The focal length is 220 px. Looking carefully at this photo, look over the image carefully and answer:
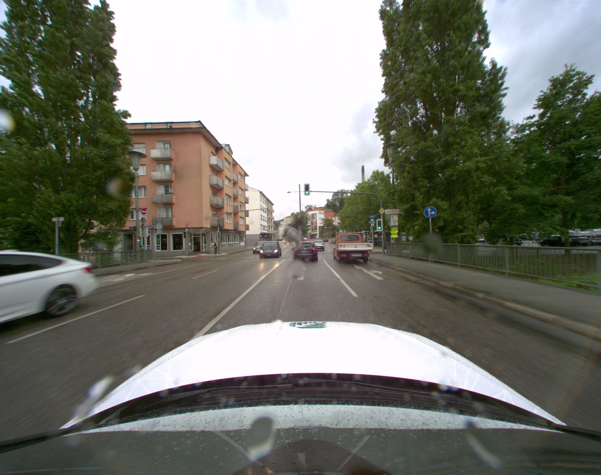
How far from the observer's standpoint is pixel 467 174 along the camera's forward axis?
14373 millimetres

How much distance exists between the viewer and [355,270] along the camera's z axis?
10.5 metres

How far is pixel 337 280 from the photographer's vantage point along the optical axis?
792 centimetres

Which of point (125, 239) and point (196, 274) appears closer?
point (196, 274)

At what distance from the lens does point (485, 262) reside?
331 inches

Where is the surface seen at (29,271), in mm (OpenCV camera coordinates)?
(-5392, 689, 4410)

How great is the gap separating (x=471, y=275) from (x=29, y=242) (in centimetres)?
2904

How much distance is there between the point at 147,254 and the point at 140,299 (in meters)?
15.5

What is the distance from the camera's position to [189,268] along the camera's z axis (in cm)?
1392

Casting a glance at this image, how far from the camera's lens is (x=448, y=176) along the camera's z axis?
14.9 metres

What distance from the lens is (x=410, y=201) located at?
18.1 metres

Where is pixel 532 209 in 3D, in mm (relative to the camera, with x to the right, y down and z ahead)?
(19197, -2249, 18995)

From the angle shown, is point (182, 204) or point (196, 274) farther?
point (182, 204)

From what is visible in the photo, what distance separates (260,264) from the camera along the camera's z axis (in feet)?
46.4

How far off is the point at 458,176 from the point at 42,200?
2946cm

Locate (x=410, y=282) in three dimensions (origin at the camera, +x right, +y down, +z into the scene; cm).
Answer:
(361, 155, 770)

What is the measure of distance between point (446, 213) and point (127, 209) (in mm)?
26087

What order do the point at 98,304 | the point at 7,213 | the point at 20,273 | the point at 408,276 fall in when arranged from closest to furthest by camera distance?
the point at 20,273
the point at 98,304
the point at 408,276
the point at 7,213

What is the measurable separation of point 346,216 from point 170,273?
4243cm

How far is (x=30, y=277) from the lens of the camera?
444 cm

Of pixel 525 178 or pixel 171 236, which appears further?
pixel 171 236

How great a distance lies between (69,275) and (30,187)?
1817 cm

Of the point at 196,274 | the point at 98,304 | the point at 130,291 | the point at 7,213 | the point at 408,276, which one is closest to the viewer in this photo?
the point at 98,304
